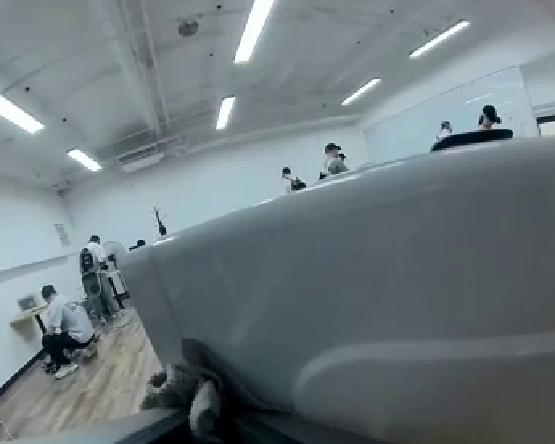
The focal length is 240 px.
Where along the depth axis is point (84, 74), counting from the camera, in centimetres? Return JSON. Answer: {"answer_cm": 249.1}
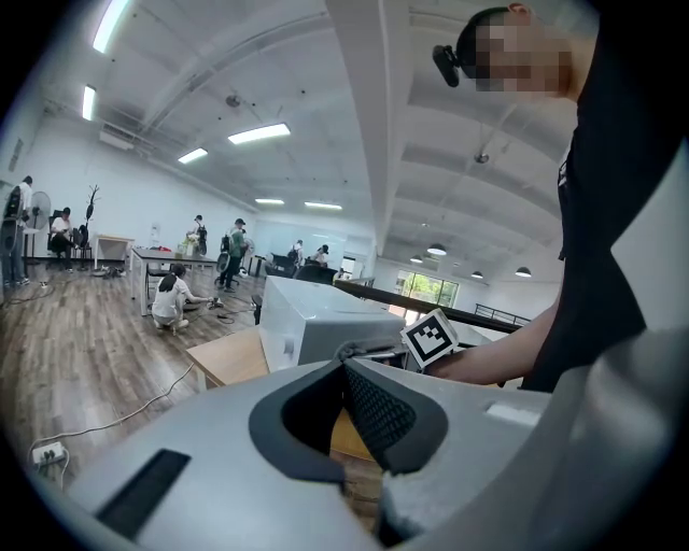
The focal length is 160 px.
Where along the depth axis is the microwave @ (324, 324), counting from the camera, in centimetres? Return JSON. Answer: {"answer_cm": 28.2}
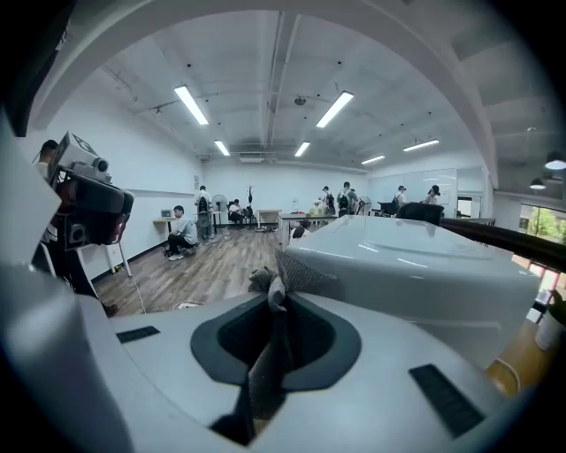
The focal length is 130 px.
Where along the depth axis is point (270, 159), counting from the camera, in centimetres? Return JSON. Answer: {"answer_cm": 512.3}
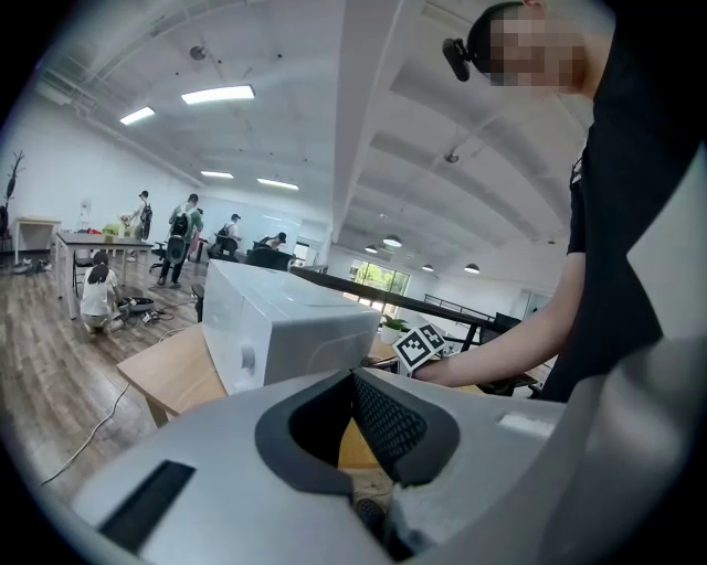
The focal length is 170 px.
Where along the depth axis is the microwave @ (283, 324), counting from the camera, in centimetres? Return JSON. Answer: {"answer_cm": 19.1}
